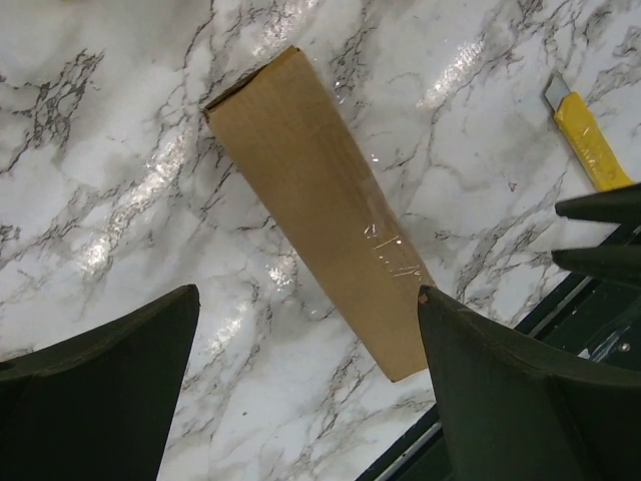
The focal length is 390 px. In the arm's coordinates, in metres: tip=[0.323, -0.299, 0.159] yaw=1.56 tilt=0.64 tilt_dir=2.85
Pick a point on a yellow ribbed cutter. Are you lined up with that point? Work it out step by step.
Yellow ribbed cutter: at (575, 120)
Spot straight below the gripper: (275, 221)
Offset right in the image ≈ 0.229 m
Offset up in the image ≈ 0.071 m
Image right, in the arm's axes = (cos(yaw), sin(yaw)) = (cos(1.56), sin(1.56)) = (0.011, 1.000)
Image up, in the arm's axes = (-sin(yaw), cos(yaw)) = (-1.000, 0.011)
Move = offset right · image right + offset up · image up = 0.229 · (0.011, 1.000) + 0.071 · (-1.000, 0.011) = (-0.068, 0.230) m
Target = tip + move = (0.323, -0.299) + (-0.068, 0.230) = (0.255, -0.069) m
Distance to move = √((-0.068)² + 0.230²) = 0.240 m
Lined up (within 0.02 m)? 0.240 ≥ 0.02, so no
